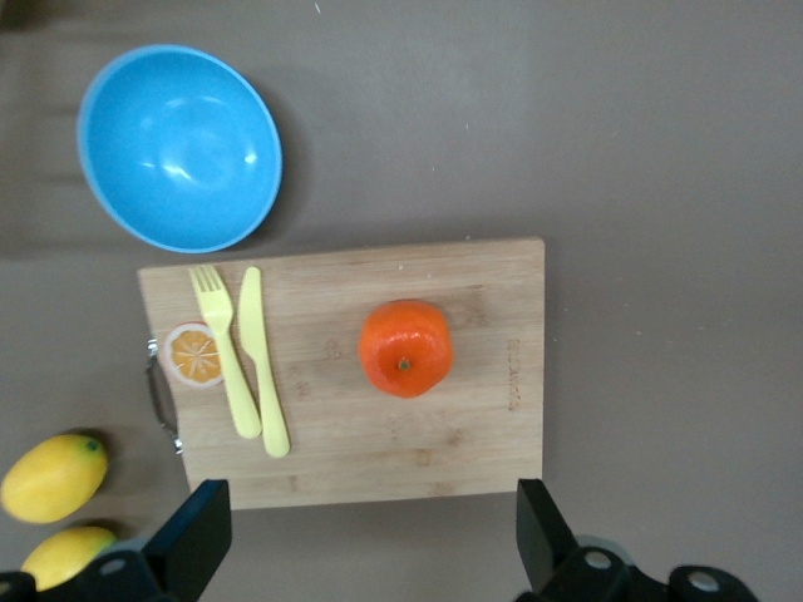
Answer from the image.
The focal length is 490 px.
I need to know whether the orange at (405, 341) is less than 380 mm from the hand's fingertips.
yes
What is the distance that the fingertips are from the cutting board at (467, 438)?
About 28.9 cm from the cutting board at (467, 438).
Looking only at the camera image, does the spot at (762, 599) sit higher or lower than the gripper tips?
In the camera image, the spot at (762, 599) appears lower than the gripper tips.
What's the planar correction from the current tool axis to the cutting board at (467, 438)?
Move the gripper 6.6 cm right and 8.1 cm down.
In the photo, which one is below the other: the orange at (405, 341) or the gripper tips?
The gripper tips appear below the orange at (405, 341) in the photo.
